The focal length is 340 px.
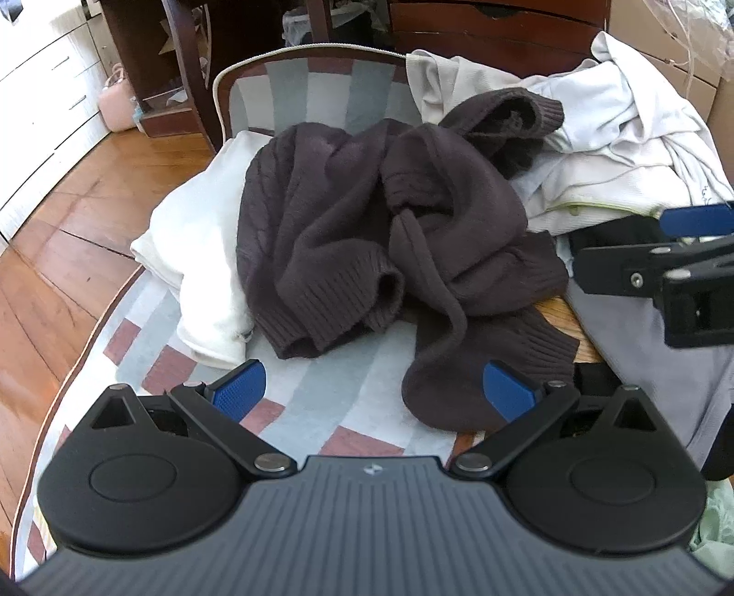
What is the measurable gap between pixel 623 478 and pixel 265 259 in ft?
1.152

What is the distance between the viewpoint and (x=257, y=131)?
479 mm

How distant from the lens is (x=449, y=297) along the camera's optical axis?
0.279 m

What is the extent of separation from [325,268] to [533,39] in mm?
460

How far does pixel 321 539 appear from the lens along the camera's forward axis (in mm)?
45

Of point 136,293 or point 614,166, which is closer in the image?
point 614,166

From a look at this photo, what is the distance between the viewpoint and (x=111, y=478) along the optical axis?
0.046 m

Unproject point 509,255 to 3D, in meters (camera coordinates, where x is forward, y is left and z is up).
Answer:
(0.328, -0.137, 0.048)

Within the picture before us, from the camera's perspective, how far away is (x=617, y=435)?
62 mm

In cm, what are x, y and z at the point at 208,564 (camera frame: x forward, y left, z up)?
(3.6, 2.6, -4.1)

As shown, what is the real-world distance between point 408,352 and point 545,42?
0.492 m

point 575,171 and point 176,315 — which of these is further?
point 176,315

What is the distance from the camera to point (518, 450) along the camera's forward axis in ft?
0.221

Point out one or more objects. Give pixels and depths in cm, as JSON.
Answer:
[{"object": "dark brown knit sweater", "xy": [367, 220], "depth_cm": 34.1}, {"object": "striped cloth", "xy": [293, 380], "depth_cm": 36.7}, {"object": "folded white garment", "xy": [192, 256], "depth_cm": 36.6}]

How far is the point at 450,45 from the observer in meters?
0.409

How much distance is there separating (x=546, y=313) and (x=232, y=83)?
1.702 feet

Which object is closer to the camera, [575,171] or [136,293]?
[575,171]

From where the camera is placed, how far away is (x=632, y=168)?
0.852 ft
